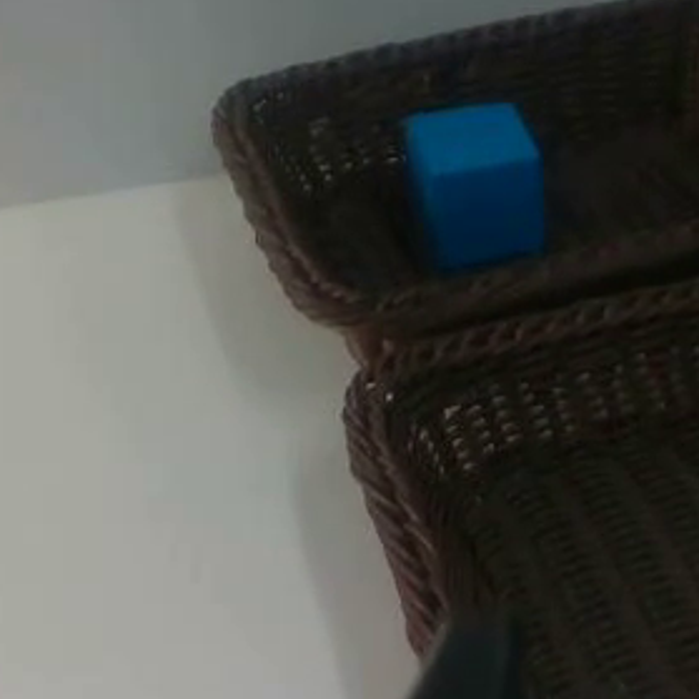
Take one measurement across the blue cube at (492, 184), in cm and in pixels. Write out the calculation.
True span: about 5.7 cm
Endpoints: (411, 195), (543, 178)
Span in the image = sqrt((543 - 411)^2 + (195 - 178)^2) = 133 px
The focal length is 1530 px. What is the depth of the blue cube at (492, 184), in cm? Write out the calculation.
Depth = focal length * true span / span in the image = 1530 * 5.7 / 133 = 65.6 cm
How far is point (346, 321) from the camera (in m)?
0.574
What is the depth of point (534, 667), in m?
0.514
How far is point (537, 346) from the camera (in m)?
0.576
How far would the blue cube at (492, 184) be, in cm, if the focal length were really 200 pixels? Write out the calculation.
Depth = focal length * true span / span in the image = 200 * 5.7 / 133 = 8.6 cm
